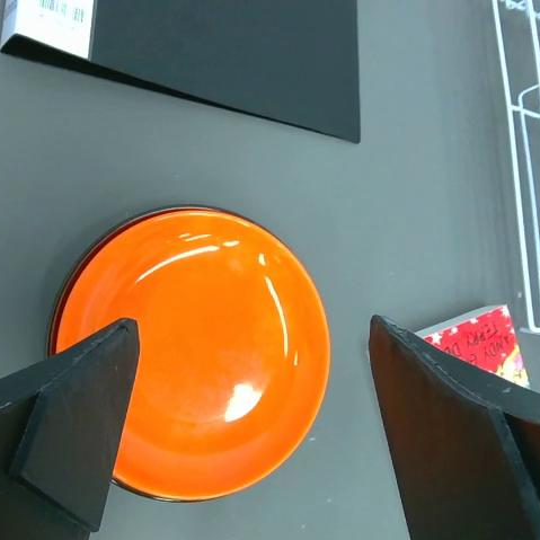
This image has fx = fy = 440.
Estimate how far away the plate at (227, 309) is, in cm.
23.1
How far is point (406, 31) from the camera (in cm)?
37.3
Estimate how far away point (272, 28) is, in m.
0.309
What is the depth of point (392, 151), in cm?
34.4
